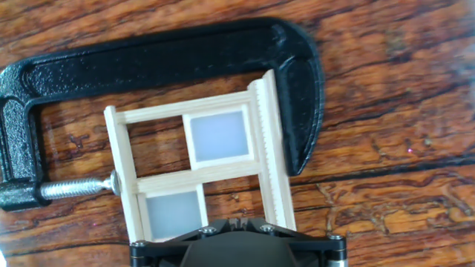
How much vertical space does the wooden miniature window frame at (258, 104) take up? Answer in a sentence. In this pose, the height of the wooden miniature window frame at (258, 104) is 2.7 centimetres.
